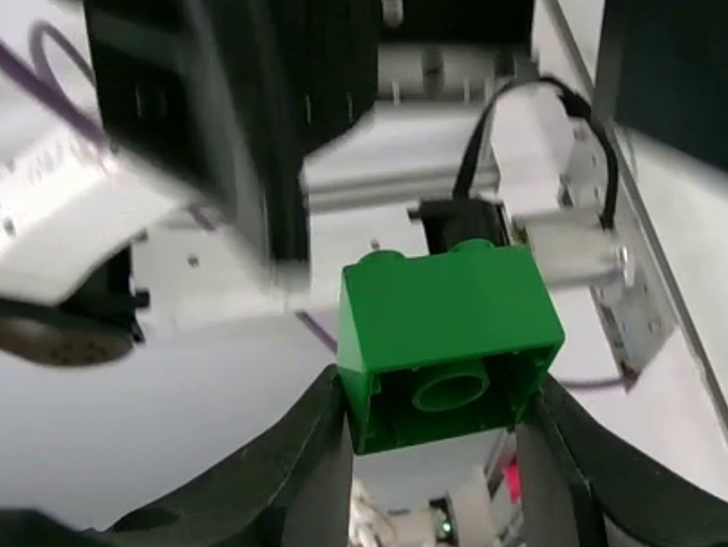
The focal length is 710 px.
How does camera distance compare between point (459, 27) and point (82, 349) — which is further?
point (82, 349)

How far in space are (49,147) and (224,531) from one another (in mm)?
343

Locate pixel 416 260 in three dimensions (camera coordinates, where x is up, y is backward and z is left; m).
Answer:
(0.002, -0.116, -0.009)

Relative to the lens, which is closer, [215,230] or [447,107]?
[447,107]

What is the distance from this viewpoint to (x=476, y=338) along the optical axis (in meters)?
0.106

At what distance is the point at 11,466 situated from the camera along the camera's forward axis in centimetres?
147.9

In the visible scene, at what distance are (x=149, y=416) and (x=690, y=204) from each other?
120.4 centimetres

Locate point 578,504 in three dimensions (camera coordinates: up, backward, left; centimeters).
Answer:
(-2.6, -7.8, -2.4)

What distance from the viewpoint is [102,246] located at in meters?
0.389

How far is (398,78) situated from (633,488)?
122mm

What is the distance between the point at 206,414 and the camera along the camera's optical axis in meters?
1.438

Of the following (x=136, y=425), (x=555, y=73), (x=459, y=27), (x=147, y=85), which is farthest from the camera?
(x=136, y=425)

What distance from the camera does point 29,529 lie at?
0.124ft

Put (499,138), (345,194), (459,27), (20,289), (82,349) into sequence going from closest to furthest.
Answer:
(459,27)
(20,289)
(82,349)
(499,138)
(345,194)

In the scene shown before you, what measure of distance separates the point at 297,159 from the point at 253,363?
128.0cm

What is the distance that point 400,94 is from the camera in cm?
17.6

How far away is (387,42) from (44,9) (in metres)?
0.665

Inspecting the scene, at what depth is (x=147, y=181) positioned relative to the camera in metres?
0.349

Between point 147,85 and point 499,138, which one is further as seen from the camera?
point 499,138

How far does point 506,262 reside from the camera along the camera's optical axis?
11.5 centimetres

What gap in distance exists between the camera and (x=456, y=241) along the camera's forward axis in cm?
49.8

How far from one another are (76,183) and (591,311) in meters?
0.433

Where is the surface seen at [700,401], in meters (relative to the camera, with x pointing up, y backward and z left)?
(-0.084, -0.441, -0.220)
